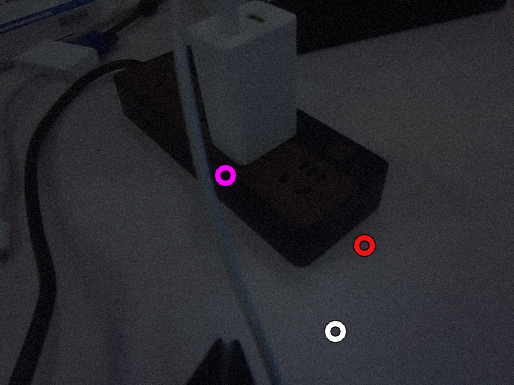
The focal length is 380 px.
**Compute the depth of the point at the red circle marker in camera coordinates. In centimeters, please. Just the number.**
20.6

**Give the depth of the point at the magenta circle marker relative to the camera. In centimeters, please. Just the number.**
21.0

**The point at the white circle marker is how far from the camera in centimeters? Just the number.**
17.5

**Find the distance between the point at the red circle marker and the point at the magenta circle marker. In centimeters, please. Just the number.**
8.5

